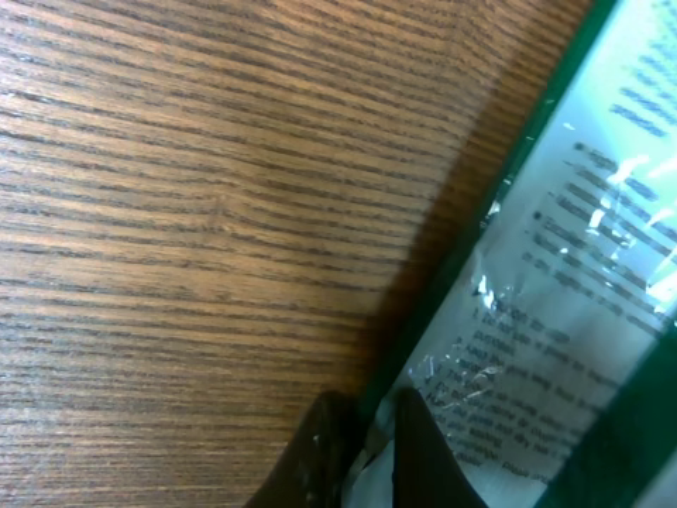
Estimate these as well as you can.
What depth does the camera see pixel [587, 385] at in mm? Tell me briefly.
In this image, the depth of pixel [587, 385] is roughly 100 mm.
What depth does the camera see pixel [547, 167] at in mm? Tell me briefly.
In this image, the depth of pixel [547, 167] is roughly 90 mm.
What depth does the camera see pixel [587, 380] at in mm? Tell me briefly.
In this image, the depth of pixel [587, 380] is roughly 99 mm.
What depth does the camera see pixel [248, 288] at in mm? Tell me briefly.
In this image, the depth of pixel [248, 288] is roughly 88 mm.
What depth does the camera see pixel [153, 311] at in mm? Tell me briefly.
In this image, the depth of pixel [153, 311] is roughly 85 mm.
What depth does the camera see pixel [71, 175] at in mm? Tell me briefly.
In this image, the depth of pixel [71, 175] is roughly 76 mm.
